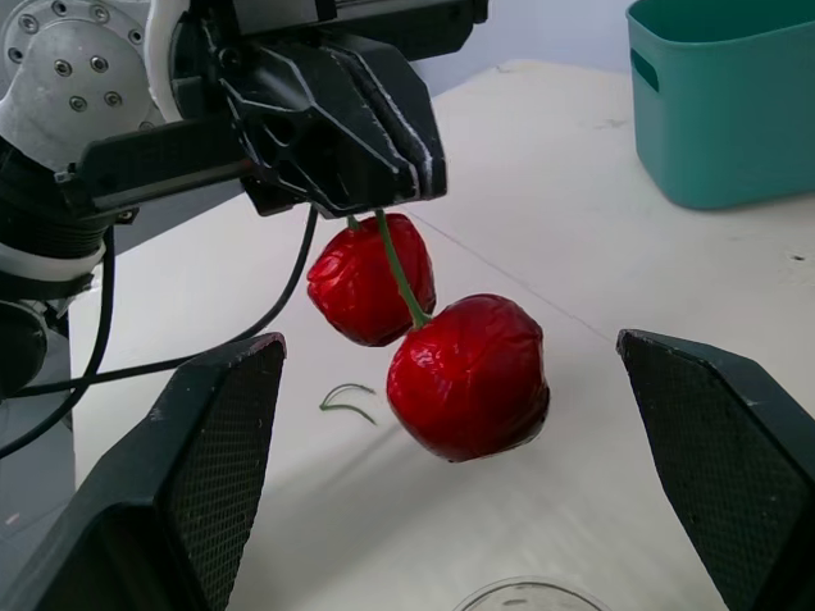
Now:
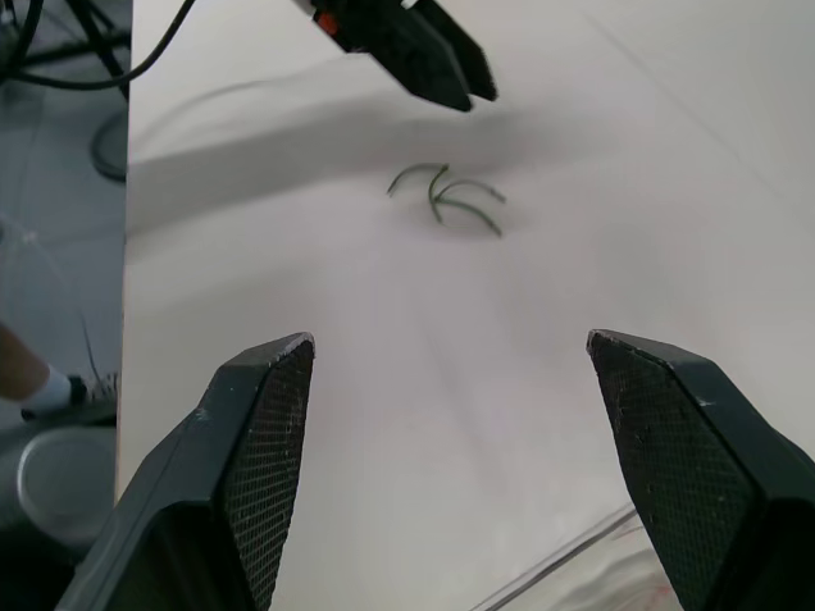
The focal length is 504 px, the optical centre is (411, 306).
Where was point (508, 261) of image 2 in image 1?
[384, 442]
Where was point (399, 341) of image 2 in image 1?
[307, 540]
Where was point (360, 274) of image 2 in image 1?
[271, 490]
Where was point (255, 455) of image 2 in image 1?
on the gripper
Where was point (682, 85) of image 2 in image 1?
[496, 251]
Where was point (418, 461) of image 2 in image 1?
out of view
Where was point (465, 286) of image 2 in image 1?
[354, 474]
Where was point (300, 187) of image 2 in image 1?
hidden
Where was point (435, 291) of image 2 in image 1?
[331, 486]
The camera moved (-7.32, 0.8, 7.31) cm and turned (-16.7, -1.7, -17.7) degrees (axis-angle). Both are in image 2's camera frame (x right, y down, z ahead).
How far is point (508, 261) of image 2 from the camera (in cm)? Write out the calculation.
Same point in image 1: (384, 442)
Lens distortion: small
Corrected for the turn = (384, 442) rotated by (16.7, 1.7, 17.7) degrees = (383, 282)
Disparity in x = 383 - 508 = -125 px
Pixels from centre = 383 - 411 = -28 px
Depth = (focal length * move right - pixels from centre * move ahead) / disparity = (504 * (-7.32) - (-28) * 7.31) / (-125) = (-3689.28 - (-204.68)) / (-125) = -3484.6 / (-125) = 27.9 cm
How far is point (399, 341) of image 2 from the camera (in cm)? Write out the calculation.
Same point in image 1: (307, 540)
Lens distortion: small
Corrected for the turn = (307, 540) rotated by (16.7, 1.7, 17.7) degrees = (290, 344)
Disparity in x = 290 - 399 = -109 px
Pixels from centre = 290 - 411 = -121 px
Depth = (focal length * move right - pixels from centre * move ahead) / disparity = (504 * (-7.32) - (-121) * 7.31) / (-109) = (-3689.28 - (-884.51)) / (-109) = -2804.77 / (-109) = 25.7 cm
